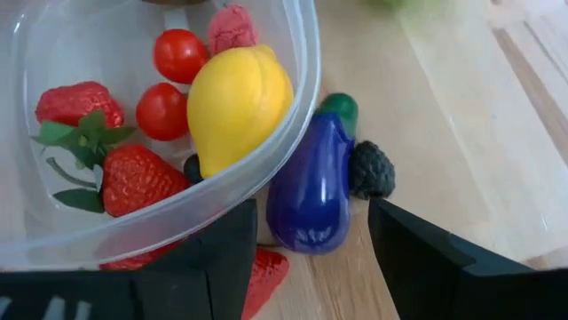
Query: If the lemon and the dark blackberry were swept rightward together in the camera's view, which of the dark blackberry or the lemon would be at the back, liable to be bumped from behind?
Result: the lemon
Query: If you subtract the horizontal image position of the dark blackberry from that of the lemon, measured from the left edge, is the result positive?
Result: no
